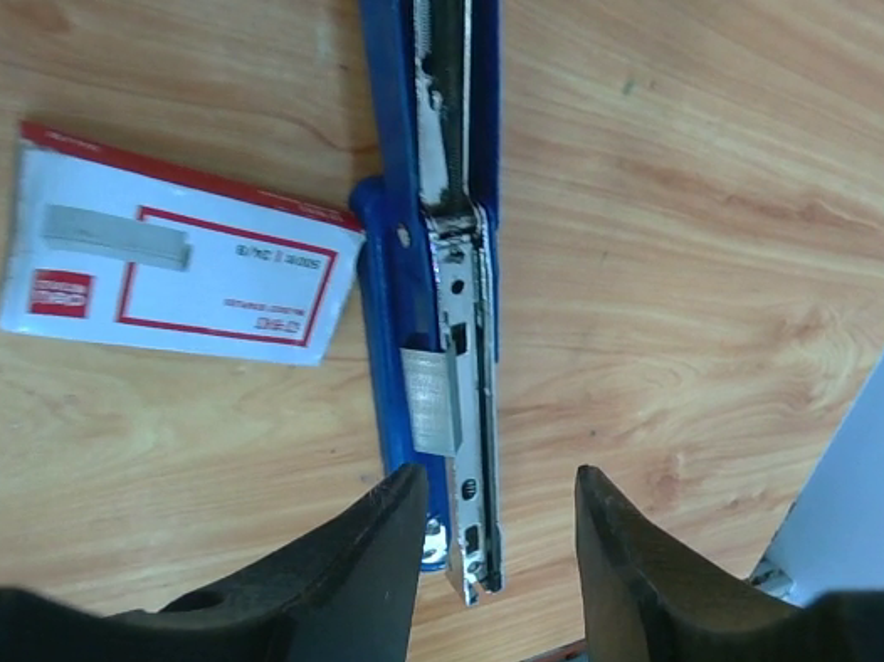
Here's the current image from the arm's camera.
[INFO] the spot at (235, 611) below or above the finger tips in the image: Below.
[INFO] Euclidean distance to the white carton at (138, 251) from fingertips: 4 inches.
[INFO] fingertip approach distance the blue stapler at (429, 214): 2 inches.
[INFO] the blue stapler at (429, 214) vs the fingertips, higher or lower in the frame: Higher.
